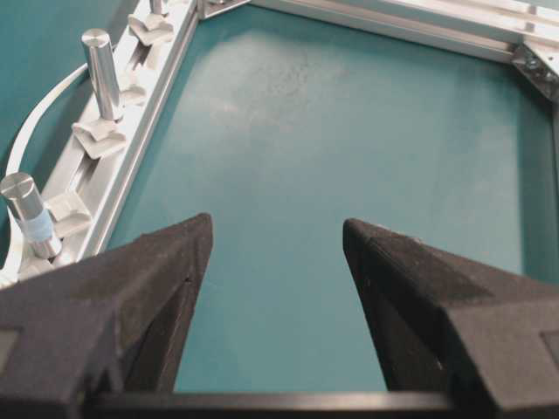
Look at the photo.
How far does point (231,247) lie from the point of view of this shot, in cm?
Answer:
28.5 centimeters
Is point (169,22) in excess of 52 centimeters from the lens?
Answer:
no
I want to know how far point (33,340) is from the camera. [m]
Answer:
0.088 meters
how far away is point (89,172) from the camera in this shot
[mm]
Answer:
272 millimeters
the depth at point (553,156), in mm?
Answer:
342 millimeters
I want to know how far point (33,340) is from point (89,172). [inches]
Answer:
7.7 inches
